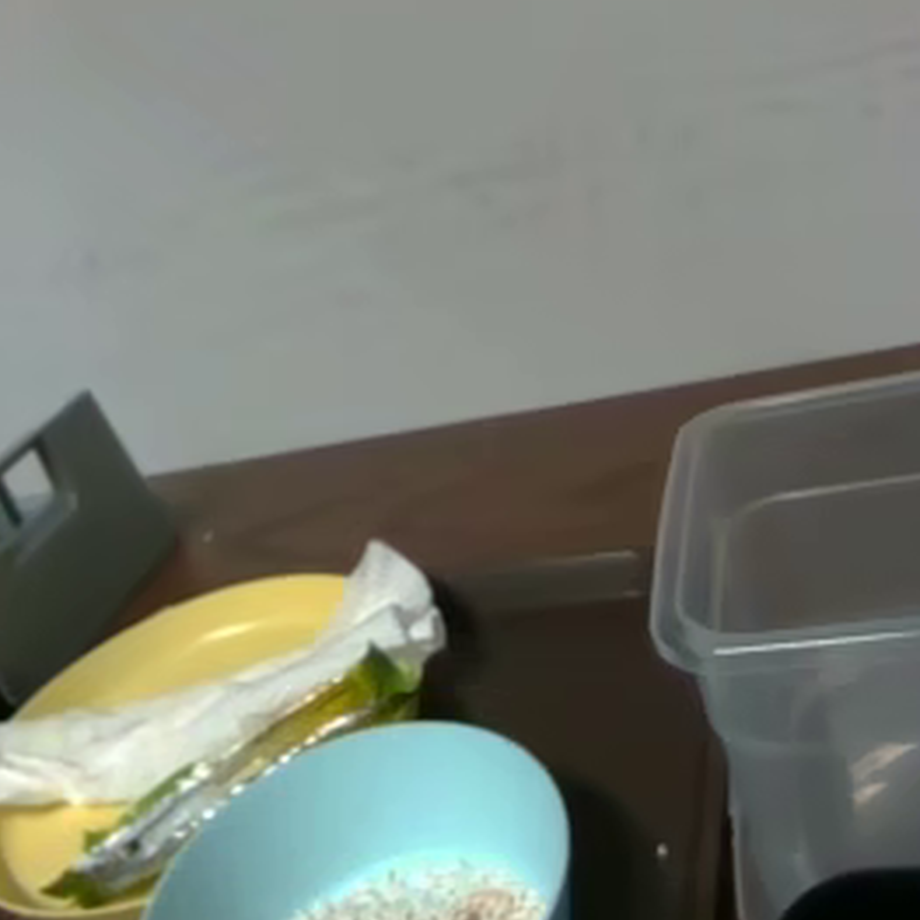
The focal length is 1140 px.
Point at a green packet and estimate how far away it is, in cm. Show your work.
Position in the image: (365, 697)
Edge pixels: (56, 897), (411, 666)
Size in pixels = √((411 - 56)² + (897 - 666)²) = 424 px
Actual size ≈ 13.7 cm
Depth = focal length × actual size / size in pixels = 1140 × 13.7 / 424 = 36.8 cm
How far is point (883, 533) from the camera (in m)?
0.35
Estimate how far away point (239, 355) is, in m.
0.69
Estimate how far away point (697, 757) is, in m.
0.37
